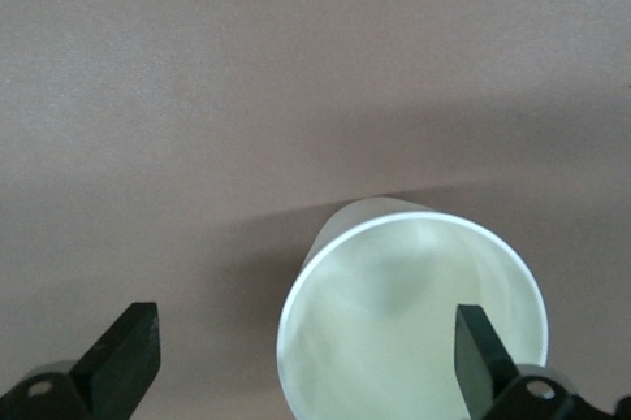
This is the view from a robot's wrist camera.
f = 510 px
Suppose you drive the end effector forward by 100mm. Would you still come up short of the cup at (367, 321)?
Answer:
No
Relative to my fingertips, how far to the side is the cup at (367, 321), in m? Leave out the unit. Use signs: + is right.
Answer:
+0.023
